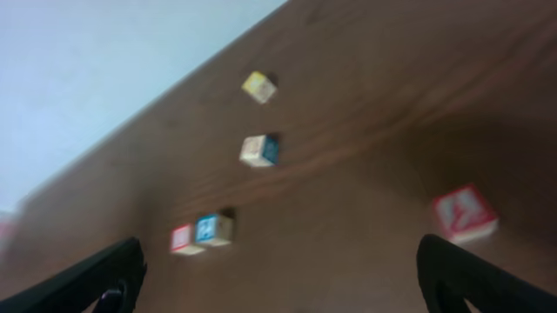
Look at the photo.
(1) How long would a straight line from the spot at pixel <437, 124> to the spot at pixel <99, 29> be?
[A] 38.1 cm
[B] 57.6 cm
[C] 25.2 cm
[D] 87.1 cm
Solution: B
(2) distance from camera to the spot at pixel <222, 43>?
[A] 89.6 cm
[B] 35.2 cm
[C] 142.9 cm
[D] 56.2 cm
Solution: D
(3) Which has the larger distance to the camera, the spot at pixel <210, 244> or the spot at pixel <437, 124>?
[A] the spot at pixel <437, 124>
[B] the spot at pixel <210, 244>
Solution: B
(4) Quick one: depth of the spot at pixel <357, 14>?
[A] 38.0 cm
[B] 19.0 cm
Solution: A
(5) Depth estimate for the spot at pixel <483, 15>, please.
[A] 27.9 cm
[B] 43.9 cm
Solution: A
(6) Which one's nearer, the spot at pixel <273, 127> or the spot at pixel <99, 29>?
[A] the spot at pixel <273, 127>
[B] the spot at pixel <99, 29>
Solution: A
